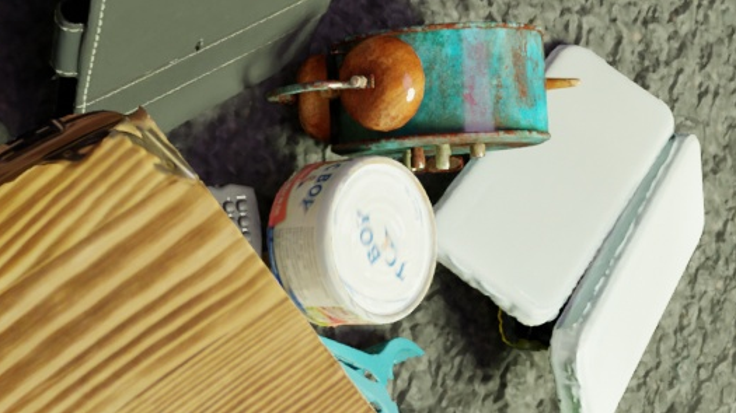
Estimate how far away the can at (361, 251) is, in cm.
65.4
